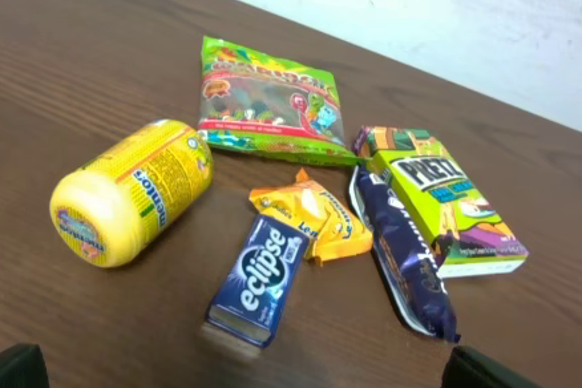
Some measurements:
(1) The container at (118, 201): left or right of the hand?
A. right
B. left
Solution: B
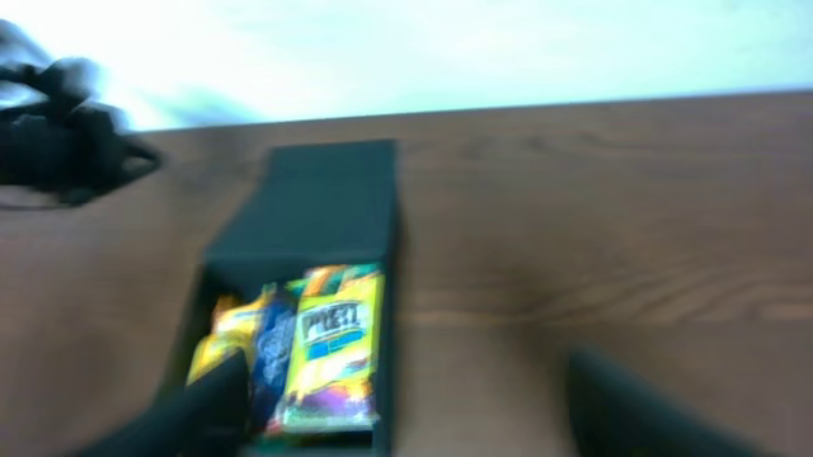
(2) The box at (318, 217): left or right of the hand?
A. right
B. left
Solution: B
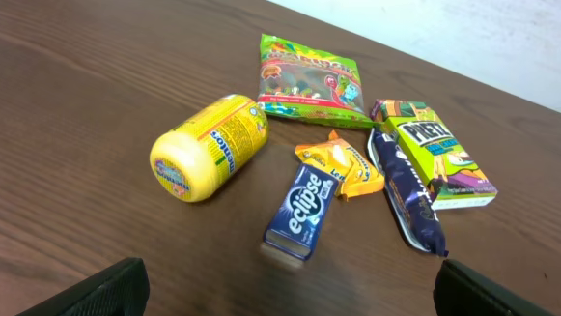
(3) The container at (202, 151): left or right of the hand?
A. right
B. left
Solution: B
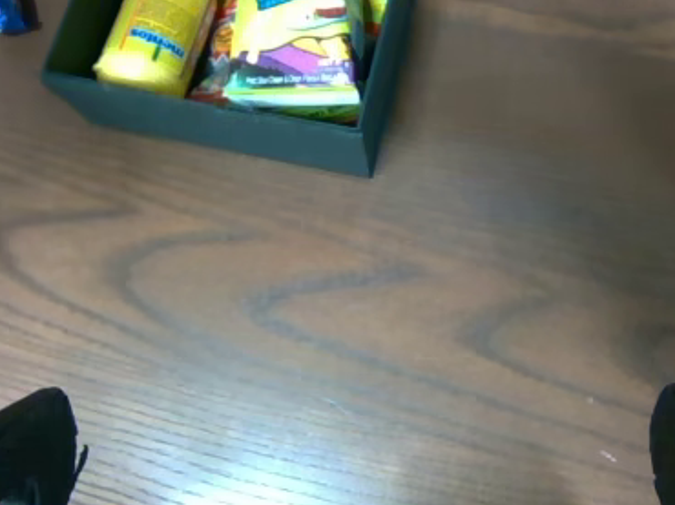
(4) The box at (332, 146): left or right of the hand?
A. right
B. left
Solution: B
